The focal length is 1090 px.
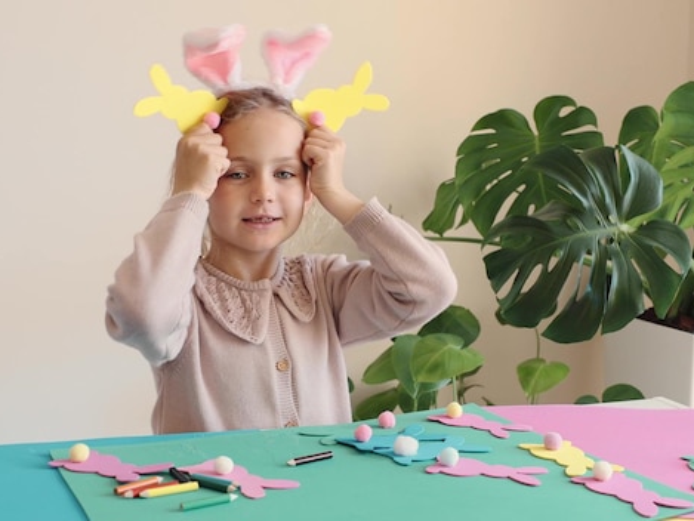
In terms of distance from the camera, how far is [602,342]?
265 cm

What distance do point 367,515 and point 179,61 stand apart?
1.49 m

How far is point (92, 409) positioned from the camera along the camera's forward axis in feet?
7.22

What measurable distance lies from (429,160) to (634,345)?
0.61m

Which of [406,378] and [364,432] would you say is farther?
[406,378]

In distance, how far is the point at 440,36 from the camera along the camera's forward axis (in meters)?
2.45

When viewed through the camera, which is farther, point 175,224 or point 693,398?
point 693,398

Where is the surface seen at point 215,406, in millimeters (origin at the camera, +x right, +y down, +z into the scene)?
(-156, 173, 1291)

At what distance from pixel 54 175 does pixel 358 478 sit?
4.38 ft

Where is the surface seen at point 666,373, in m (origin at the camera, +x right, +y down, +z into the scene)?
(0.65, 0.23, 2.21)

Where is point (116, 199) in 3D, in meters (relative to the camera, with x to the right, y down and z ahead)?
(-0.46, -0.12, 2.17)

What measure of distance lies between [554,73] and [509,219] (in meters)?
0.96

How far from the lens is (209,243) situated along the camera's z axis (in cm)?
142

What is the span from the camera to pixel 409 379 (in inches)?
80.1

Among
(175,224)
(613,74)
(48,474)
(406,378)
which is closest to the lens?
(48,474)

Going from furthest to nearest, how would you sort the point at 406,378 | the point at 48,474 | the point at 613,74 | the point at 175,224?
the point at 613,74 → the point at 406,378 → the point at 175,224 → the point at 48,474

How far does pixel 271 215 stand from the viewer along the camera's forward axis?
1.29 meters

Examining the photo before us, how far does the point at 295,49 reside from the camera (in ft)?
4.40

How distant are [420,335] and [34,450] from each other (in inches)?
53.9

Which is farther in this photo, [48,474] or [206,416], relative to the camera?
[206,416]

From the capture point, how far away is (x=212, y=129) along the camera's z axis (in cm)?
130

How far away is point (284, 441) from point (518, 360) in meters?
1.67

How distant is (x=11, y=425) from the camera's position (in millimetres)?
2137
